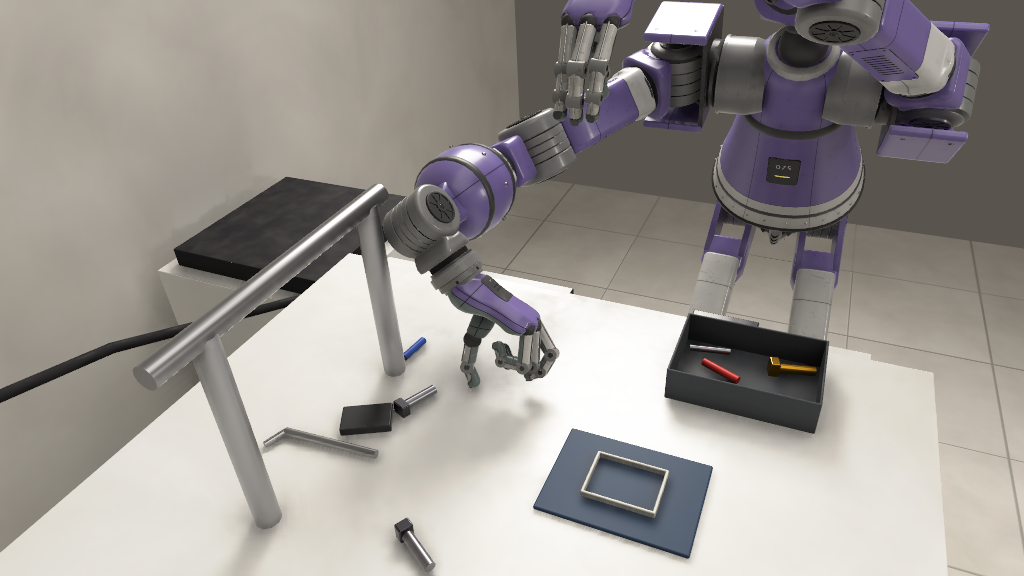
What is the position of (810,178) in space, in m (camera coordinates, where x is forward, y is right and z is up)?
(1.250, 0.526, 0.193)

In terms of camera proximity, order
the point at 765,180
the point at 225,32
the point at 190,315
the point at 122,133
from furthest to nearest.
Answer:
the point at 225,32 > the point at 190,315 > the point at 122,133 > the point at 765,180

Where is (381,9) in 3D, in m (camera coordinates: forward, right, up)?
(2.098, -0.386, 0.824)

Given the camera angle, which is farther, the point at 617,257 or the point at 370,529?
the point at 617,257

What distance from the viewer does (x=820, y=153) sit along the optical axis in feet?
3.912

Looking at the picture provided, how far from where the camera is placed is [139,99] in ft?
4.647

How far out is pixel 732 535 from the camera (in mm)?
690

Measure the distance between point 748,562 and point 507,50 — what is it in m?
2.618

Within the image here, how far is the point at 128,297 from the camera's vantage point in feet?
4.857

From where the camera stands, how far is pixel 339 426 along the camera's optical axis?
33.04 inches

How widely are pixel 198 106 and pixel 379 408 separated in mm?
1036

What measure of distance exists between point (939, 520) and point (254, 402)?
766 millimetres

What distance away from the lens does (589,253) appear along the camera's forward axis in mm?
2760

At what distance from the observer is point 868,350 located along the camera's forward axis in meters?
2.205

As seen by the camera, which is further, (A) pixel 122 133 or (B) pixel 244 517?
(A) pixel 122 133

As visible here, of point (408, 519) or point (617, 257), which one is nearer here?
point (408, 519)

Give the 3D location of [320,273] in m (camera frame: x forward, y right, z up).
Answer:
(1.333, -0.360, 0.027)

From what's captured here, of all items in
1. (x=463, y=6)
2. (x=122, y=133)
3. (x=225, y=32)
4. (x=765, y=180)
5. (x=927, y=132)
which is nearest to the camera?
(x=927, y=132)

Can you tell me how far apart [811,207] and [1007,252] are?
182.5 cm

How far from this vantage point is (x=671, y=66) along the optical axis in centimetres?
112.7

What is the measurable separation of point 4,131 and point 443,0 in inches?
60.72

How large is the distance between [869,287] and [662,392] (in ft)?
6.387

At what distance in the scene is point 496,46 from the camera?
285.2 cm
